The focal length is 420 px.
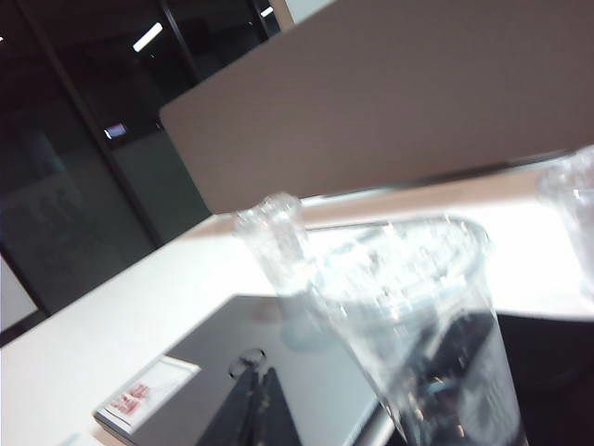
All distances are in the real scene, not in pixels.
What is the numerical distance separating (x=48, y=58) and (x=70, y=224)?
1185 millimetres

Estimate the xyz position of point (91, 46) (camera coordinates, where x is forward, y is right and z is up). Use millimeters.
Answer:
(3208, -1596, 1321)

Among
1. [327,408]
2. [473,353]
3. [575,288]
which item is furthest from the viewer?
[575,288]

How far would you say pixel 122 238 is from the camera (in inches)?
131.04

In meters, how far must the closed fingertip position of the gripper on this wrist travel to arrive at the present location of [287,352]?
0.333

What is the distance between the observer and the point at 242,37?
4.062 metres

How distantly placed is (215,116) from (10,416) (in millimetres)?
680

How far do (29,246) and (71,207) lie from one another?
15.10 inches

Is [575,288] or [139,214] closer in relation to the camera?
[575,288]

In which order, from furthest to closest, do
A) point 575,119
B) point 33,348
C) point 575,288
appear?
point 33,348 > point 575,119 > point 575,288

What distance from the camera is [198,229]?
1.297 metres

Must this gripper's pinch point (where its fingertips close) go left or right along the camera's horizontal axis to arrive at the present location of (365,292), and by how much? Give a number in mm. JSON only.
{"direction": "right", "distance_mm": 37}

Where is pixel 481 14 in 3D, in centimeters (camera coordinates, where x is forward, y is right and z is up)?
(54.2, 22.9, 26.5)

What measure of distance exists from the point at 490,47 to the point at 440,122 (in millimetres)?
130

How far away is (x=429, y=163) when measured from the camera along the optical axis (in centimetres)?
71.4

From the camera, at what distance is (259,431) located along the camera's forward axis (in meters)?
0.079

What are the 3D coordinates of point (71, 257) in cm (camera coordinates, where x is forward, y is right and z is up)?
(308.3, -167.4, -26.3)

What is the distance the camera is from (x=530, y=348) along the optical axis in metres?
0.311

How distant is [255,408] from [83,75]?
366.1cm

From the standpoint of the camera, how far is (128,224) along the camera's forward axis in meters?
3.360

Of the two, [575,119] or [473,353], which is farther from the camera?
[575,119]

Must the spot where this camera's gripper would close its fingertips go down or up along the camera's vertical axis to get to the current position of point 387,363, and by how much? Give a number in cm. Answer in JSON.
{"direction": "down", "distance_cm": 2.5}

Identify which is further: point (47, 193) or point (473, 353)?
point (47, 193)

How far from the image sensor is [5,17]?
283.6 centimetres

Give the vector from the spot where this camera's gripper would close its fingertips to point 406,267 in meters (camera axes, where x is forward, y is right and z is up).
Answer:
(0.098, 0.057, 0.016)

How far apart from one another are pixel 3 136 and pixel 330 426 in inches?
130.96

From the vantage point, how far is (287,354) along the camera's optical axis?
0.413 metres
